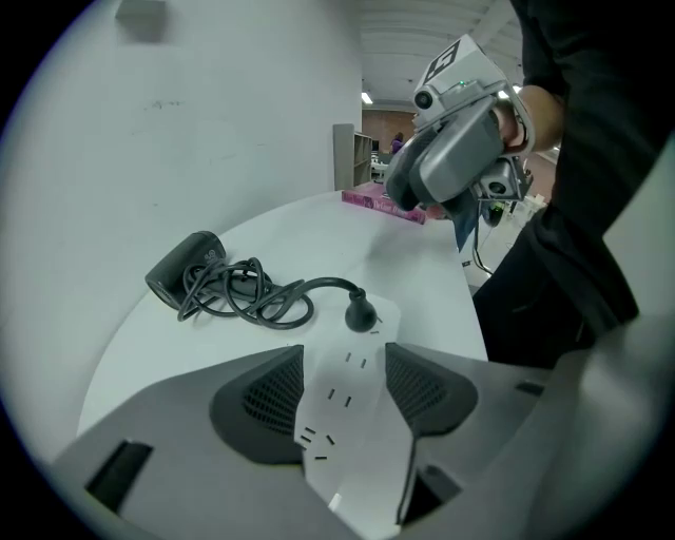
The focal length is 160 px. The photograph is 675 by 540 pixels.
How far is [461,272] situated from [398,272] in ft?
0.365

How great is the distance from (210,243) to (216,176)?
0.765 feet

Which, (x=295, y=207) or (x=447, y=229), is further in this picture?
(x=295, y=207)

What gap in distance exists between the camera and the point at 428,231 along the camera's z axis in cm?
32.0

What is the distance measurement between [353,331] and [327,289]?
0.075m

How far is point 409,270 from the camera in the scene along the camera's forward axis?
8.90 inches

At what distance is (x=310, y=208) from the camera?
0.422m

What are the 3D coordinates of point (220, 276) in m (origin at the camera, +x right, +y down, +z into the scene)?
(-0.142, 0.009, 0.165)

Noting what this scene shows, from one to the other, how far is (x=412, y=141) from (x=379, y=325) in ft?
0.573

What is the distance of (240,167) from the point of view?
35.6 centimetres

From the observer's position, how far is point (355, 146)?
3.149 feet

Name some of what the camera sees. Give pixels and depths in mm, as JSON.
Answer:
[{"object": "plug", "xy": [361, 313], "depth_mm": 129}, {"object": "strip", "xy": [343, 412], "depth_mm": 91}]

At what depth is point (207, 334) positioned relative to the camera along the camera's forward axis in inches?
5.89

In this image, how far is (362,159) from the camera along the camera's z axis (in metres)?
1.171

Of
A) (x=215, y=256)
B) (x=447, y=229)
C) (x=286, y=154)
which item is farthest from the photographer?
(x=286, y=154)

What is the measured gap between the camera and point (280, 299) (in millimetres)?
164

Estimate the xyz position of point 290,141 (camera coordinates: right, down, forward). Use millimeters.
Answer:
(-194, -503, 515)

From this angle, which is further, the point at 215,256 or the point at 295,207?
the point at 295,207
